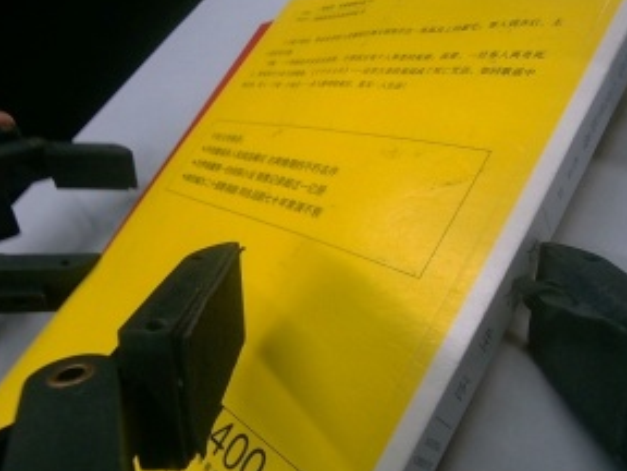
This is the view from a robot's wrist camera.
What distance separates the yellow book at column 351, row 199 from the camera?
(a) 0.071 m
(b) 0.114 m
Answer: b
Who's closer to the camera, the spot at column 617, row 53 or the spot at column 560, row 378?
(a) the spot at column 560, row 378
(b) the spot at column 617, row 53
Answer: a
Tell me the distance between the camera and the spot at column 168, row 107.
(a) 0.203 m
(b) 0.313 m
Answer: b
